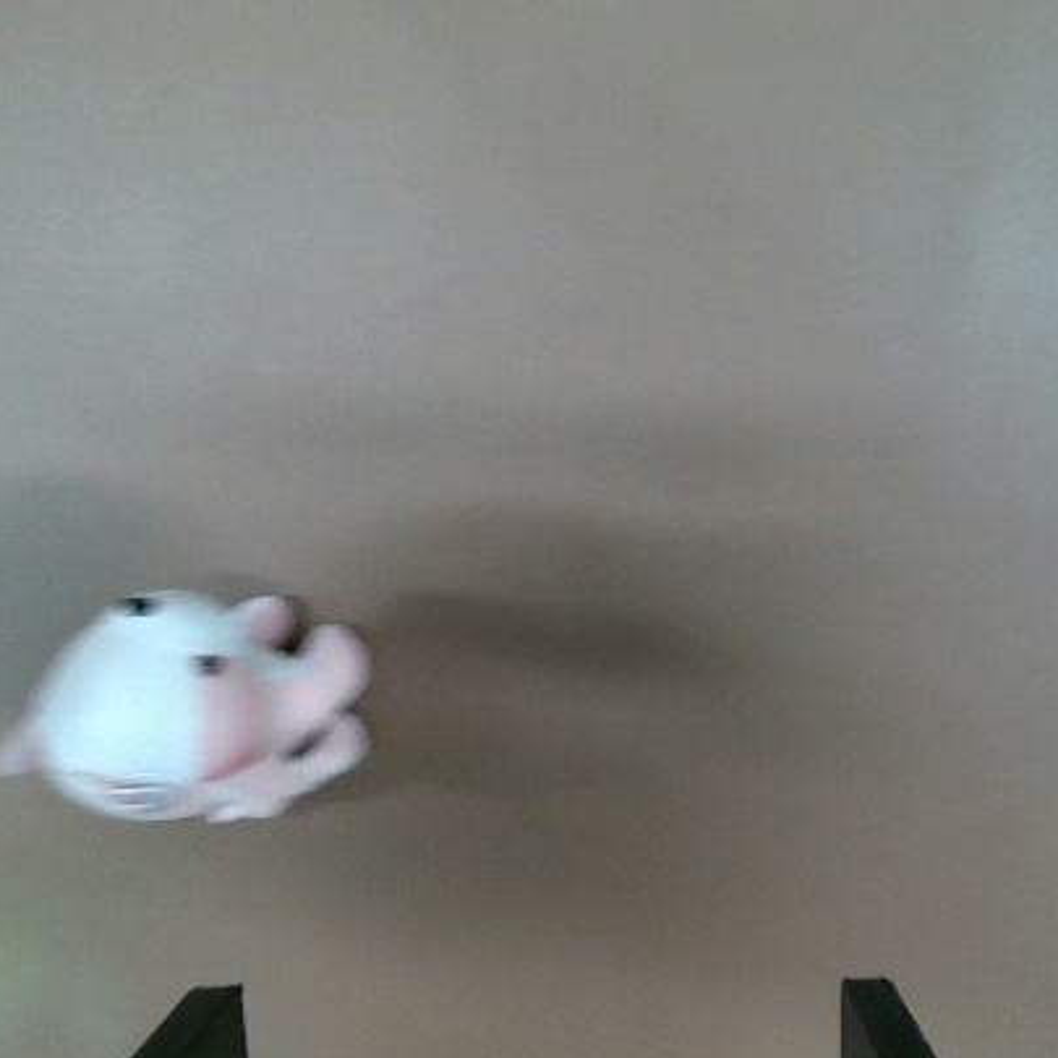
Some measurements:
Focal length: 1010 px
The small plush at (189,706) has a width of 4 inches.
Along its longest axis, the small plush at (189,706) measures 7 inches.
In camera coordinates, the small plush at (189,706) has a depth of 19 inches.
